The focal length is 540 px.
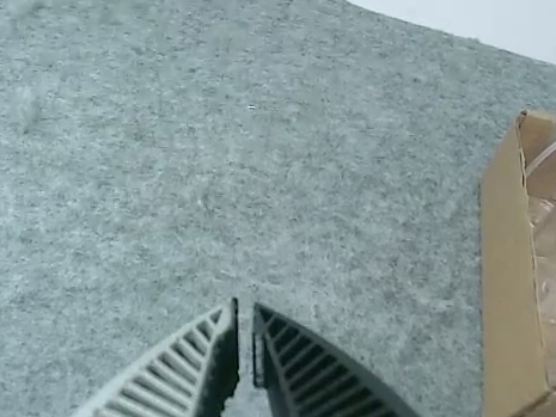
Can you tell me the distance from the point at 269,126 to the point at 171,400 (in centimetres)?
32.2

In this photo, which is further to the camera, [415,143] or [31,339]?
[415,143]

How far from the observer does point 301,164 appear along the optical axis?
0.39 m

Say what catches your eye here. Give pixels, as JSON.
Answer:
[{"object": "cardboard box", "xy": [506, 300]}]

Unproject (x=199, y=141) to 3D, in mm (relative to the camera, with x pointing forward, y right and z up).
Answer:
(386, -55, 47)

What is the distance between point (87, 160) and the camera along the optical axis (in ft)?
1.19

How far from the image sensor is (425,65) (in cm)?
47.0

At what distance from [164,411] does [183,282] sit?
235 mm

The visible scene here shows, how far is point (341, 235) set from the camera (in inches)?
14.36

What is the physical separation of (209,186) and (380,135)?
0.14 meters

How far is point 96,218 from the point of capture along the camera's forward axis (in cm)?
34.1

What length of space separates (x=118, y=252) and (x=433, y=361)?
203mm

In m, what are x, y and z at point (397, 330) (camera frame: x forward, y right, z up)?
(0.337, 0.075, -0.077)

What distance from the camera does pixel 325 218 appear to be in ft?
1.22

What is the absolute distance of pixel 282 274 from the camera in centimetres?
34.6

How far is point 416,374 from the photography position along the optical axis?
32.7 centimetres
